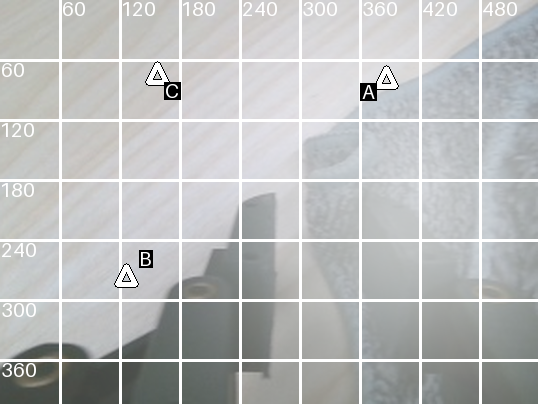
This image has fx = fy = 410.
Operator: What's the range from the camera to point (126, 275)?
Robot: 12.0 cm
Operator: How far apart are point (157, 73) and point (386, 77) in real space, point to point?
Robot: 7.9 cm
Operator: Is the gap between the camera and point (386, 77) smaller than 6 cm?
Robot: No
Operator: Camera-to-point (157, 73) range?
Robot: 14.5 cm
